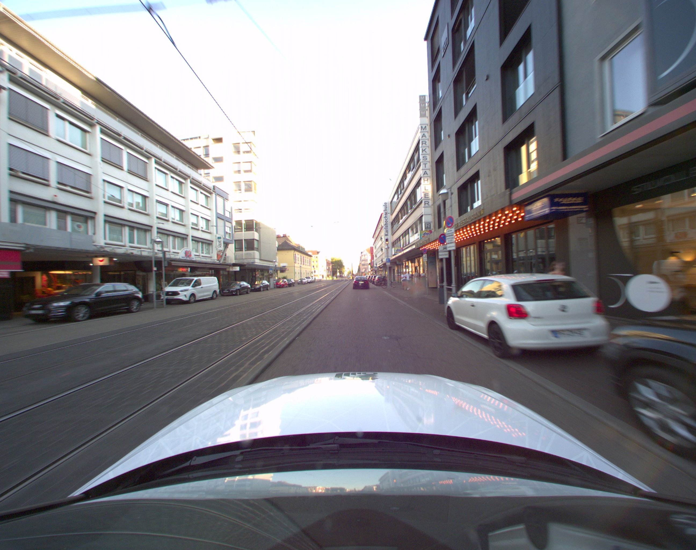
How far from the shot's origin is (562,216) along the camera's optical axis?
7578mm

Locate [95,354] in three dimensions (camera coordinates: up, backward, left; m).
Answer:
(-1.67, -5.44, 5.37)

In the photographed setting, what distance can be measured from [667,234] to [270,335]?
11.1 metres

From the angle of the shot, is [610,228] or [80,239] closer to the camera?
[610,228]

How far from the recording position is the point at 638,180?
19.6 feet

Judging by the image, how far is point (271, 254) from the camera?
4993 centimetres

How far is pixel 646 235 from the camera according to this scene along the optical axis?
719 centimetres

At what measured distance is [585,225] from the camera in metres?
7.40

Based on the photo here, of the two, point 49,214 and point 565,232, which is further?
point 49,214

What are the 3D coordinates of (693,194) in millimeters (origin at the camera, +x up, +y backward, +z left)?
(1796, -6024, -7877)

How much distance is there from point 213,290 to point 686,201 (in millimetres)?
25659

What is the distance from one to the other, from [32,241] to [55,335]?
825cm

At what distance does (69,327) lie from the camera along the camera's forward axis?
33.6 ft

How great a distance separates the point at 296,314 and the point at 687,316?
9.55 meters

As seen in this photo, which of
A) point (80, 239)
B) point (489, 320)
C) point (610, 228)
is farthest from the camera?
point (80, 239)

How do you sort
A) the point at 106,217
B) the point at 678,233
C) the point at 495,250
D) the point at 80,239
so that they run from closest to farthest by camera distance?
the point at 678,233
the point at 495,250
the point at 80,239
the point at 106,217

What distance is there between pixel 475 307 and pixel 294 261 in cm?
6569

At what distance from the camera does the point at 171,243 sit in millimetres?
23846

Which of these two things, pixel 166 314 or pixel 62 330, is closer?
pixel 62 330

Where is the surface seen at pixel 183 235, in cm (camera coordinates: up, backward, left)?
(363, -2517, 1634)

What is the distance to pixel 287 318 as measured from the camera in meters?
9.31

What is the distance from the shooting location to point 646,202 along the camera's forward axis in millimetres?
6603

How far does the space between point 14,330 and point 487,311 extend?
1592 centimetres
